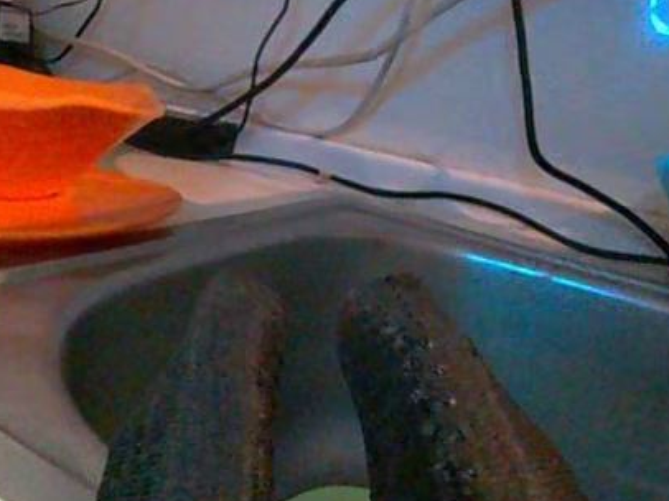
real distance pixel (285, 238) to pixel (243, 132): 0.25 meters
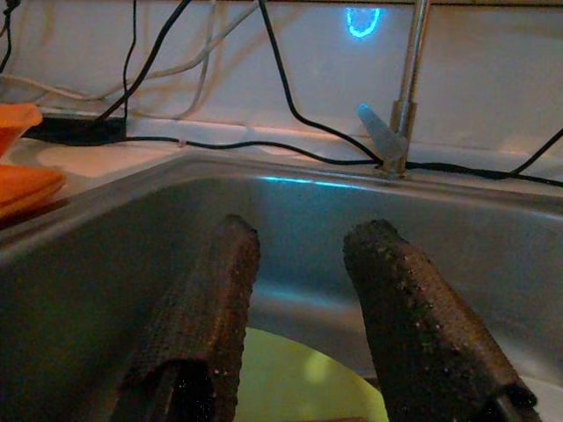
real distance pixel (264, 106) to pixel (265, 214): 0.17 meters
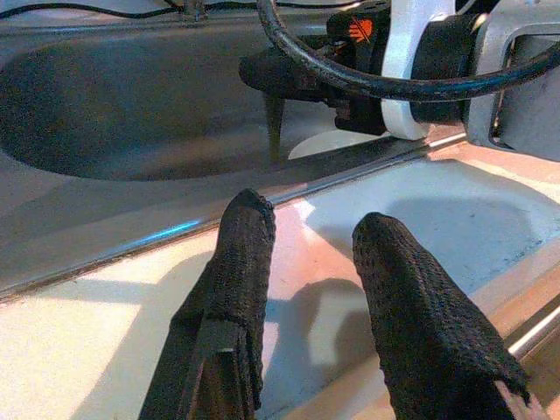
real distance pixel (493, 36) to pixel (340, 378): 0.13 meters
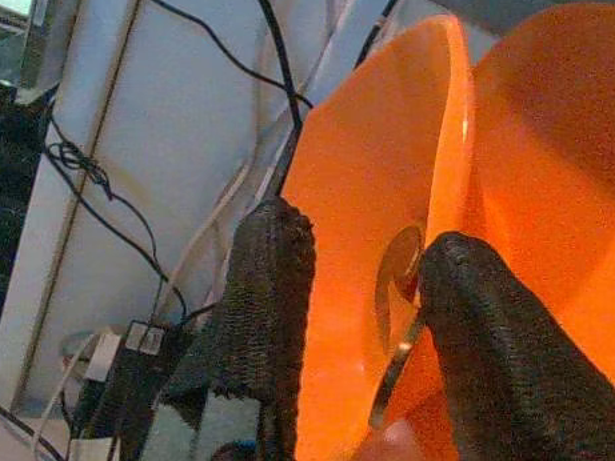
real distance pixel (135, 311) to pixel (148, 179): 0.18 meters
